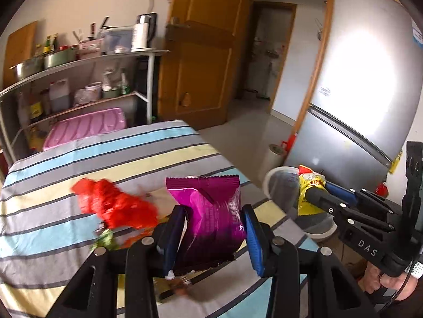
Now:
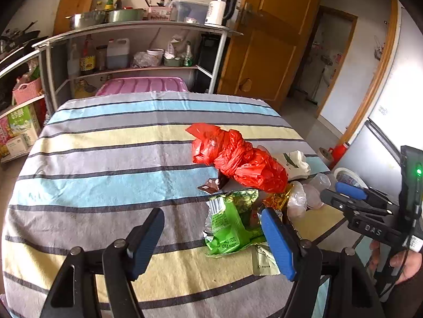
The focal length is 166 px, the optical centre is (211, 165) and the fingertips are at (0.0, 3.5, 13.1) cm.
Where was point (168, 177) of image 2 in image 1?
[74, 225]
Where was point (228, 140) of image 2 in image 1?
[96, 191]
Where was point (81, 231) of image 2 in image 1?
[30, 272]
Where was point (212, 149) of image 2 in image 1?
[86, 201]
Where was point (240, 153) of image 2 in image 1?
[101, 201]
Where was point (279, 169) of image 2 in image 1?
[139, 206]
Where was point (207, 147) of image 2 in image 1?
[83, 200]
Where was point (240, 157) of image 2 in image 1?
[102, 205]
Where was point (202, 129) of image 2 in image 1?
[80, 185]
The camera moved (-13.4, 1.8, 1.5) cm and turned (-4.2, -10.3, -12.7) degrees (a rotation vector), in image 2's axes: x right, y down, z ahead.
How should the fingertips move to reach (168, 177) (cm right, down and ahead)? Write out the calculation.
Same point in image 1: (74, 225)
Lens distortion: too large to triangulate
Depth: about 20.2 cm
Right of the camera: about -5.5 cm
Down from the camera: about 1.4 cm
From the fingertips = (right, down, depth) - fingertips = (-5.5, 1.4, 20.2) - (0.0, 3.5, 13.1) = (-5.5, -2.1, 7.1) cm
Between the fingers? no
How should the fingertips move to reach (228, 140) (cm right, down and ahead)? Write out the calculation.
Same point in image 1: (96, 191)
Lens distortion: too large to triangulate
Depth: about 17.7 cm
Right of the camera = (x - centre x) * depth / focal length = (228 - 211) * 17.7 / 166 = 1.8 cm
Down from the camera = (y - centre y) * depth / focal length = (140 - 165) * 17.7 / 166 = -2.7 cm
From the fingertips = (right, down, depth) - fingertips = (1.8, -2.7, 17.7) - (0.0, 3.5, 13.1) = (1.8, -6.2, 4.6) cm
Between the fingers? no
